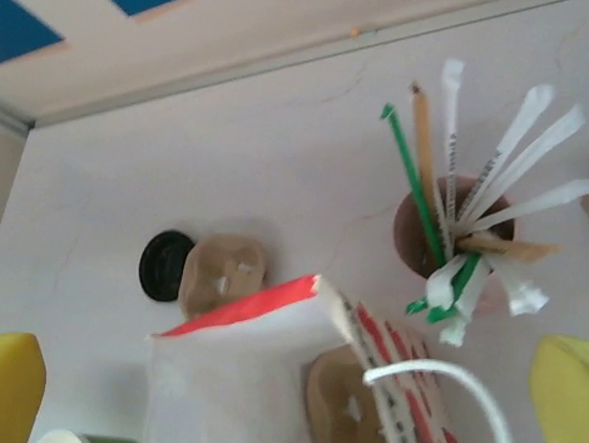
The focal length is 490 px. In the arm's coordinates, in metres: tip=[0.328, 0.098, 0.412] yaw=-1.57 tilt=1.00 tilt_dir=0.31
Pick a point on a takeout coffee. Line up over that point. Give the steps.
Takeout coffee: at (345, 423)
Spot straight below the gripper: (487, 412)
Error right in the picture ≈ -0.124 m
Error up in the picture ≈ -0.008 m
Picture right, in the arm's axes = (cos(yaw), sin(yaw)) = (cos(-1.57), sin(-1.57)) = (0.001, -1.000)
Picture up, in the arm's axes = (-sin(yaw), cos(yaw)) = (1.000, 0.001)
Move = error right × picture right + error up × picture up = -0.124 × (0.001, -1.000) + (-0.008) × (1.000, 0.001) = (-0.008, 0.124) m
Target = tip + move = (0.328, 0.098) + (-0.008, 0.124) = (0.320, 0.222) m
Length of the move = √((-0.008)² + 0.124²) = 0.124 m
Already lined up (within 0.02 m)? 0.124 ≥ 0.02, so no
